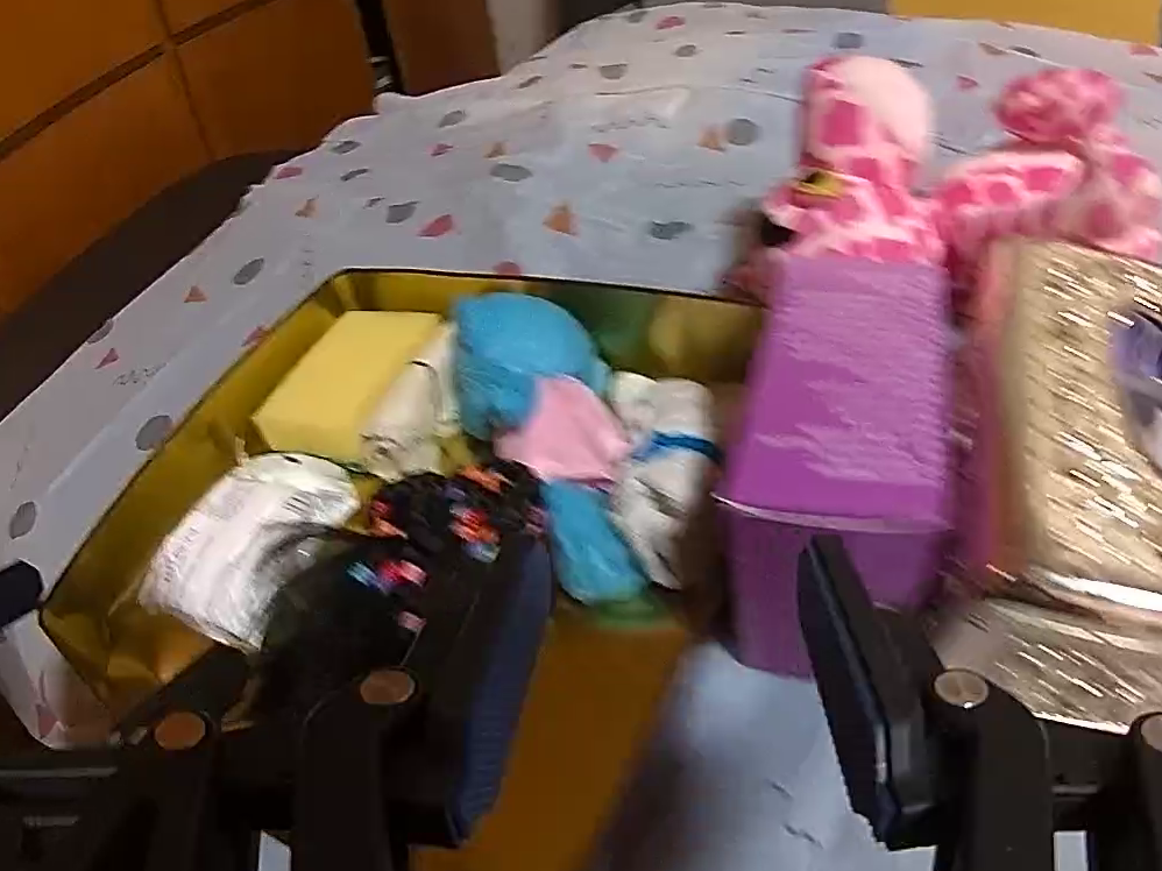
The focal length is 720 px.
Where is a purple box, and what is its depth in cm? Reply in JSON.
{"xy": [838, 448], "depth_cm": 19.2}
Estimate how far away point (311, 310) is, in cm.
38.7
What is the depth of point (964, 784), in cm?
6.2
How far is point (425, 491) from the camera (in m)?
0.271
